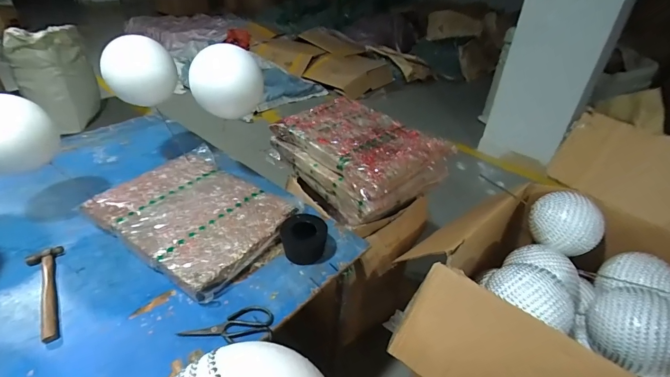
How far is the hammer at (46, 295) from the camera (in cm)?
76.8
